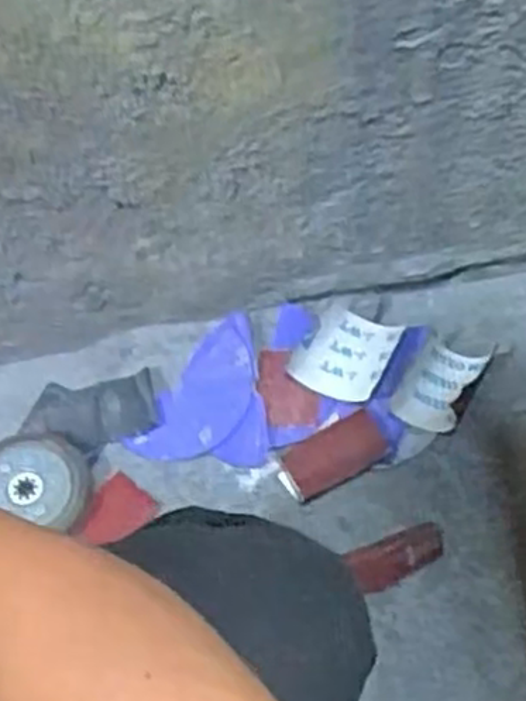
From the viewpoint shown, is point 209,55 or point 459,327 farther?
point 459,327

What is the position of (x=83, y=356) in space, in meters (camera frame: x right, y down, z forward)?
(-0.167, 0.007, 0.928)

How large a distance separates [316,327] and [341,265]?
0.230 ft

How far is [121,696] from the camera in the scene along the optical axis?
12.03 inches

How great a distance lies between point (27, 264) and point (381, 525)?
1.224 ft

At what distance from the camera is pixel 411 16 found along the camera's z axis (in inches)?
26.41

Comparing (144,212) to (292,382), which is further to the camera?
(292,382)

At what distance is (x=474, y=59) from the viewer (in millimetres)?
716

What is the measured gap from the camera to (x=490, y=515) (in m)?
0.837

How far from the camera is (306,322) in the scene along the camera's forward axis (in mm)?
926

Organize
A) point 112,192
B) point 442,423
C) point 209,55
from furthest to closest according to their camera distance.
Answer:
point 442,423 → point 112,192 → point 209,55

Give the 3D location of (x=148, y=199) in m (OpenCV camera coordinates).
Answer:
(-0.088, -0.116, 0.778)

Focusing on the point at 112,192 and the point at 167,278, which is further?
the point at 167,278

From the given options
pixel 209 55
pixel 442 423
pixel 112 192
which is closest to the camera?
pixel 209 55

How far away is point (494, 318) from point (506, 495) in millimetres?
184

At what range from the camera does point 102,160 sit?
0.744 meters

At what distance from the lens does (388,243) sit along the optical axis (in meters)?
0.880

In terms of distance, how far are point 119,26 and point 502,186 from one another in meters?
0.361

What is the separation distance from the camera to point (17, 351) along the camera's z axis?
923mm

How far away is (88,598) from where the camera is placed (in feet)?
1.089

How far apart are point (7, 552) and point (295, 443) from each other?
55.1 cm

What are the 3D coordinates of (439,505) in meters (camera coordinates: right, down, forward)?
(0.156, 0.137, 0.842)

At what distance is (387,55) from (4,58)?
25.6 cm
